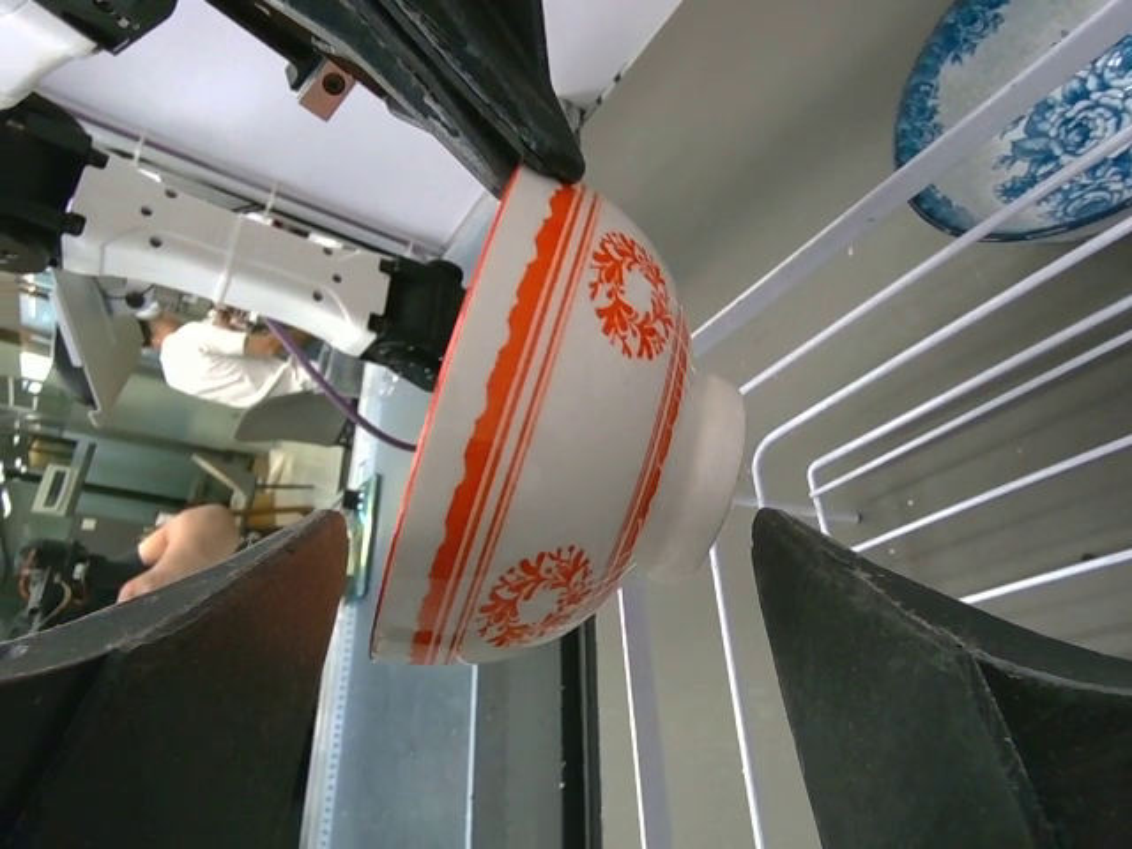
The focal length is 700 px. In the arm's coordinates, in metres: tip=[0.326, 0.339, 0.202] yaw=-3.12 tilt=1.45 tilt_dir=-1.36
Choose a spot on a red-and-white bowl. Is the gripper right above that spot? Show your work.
Red-and-white bowl: at (579, 455)
Spot straight below the gripper: (987, 624)
Offset right in the image ≈ 0.039 m, after correcting for the viewing angle (in raw pixels, the point is left of the landing spot)
Offset up in the image ≈ -0.004 m
Image right, in the arm's axes = (cos(yaw), sin(yaw)) = (cos(-3.12), sin(-3.12)) = (-1.000, -0.022)
Image up, in the arm's axes = (-sin(yaw), cos(yaw)) = (0.022, -1.000)
Move = offset right * image right + offset up * image up = 0.039 * (-1.000, -0.022) + (-0.004) * (0.022, -1.000) = (-0.039, 0.003) m
New position = tip + move = (0.326, 0.339) + (-0.039, 0.003) = (0.287, 0.342) m
Length of the move = sqrt((-0.039)^2 + 0.003^2) = 0.039 m
Lined up (within 0.02 m)? 0.039 >= 0.02, so no
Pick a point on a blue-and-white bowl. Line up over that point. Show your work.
Blue-and-white bowl: at (984, 39)
Spot straight below the gripper: (987, 624)
Offset right in the image ≈ 0.075 m
Offset up in the image ≈ 0.195 m
Image right, in the arm's axes = (cos(yaw), sin(yaw)) = (cos(-3.12), sin(-3.12)) = (-1.000, -0.022)
Image up, in the arm's axes = (-sin(yaw), cos(yaw)) = (0.022, -1.000)
Move = offset right * image right + offset up * image up = 0.075 * (-1.000, -0.022) + 0.195 * (0.022, -1.000) = (-0.071, -0.197) m
New position = tip + move = (0.326, 0.339) + (-0.071, -0.197) = (0.255, 0.142) m
Length of the move = sqrt((-0.071)^2 + (-0.197)^2) = 0.209 m
Lined up already (within 0.02 m)? 0.209 >= 0.02, so no
